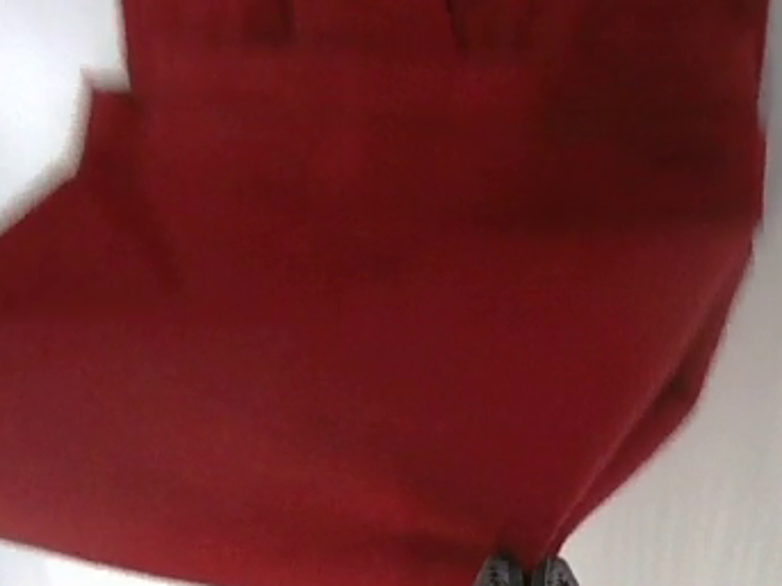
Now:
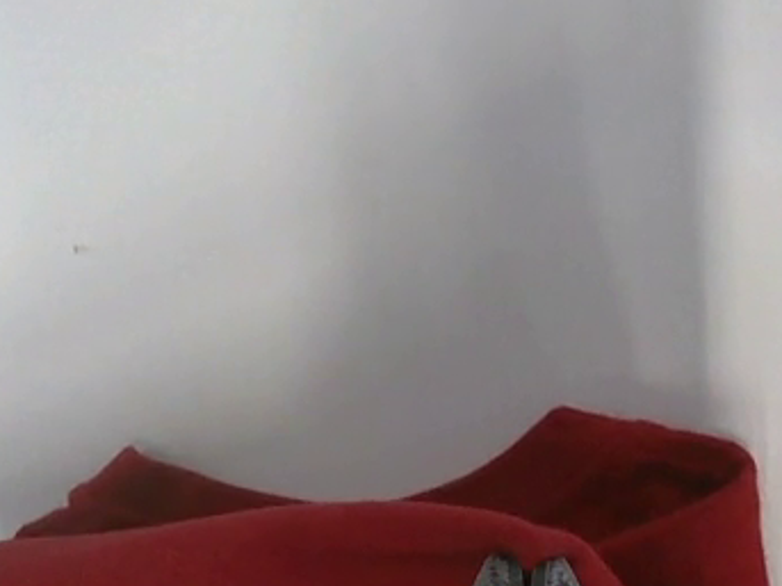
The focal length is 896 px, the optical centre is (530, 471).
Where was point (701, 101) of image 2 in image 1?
out of view
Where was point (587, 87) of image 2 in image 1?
out of view
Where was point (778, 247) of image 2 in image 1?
out of view
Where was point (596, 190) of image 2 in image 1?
out of view
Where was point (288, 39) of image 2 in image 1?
out of view
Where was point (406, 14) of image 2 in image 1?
out of view
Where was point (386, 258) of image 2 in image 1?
out of view
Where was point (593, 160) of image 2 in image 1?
out of view
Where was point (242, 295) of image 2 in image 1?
out of view
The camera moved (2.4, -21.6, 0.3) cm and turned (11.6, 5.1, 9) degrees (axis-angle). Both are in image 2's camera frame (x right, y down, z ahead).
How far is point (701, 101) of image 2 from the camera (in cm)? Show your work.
In image 1: out of view, so can't triangulate
Depth ≈ 23.2 cm
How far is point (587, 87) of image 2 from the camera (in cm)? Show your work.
In image 1: out of view, so can't triangulate
Depth ≈ 24.1 cm
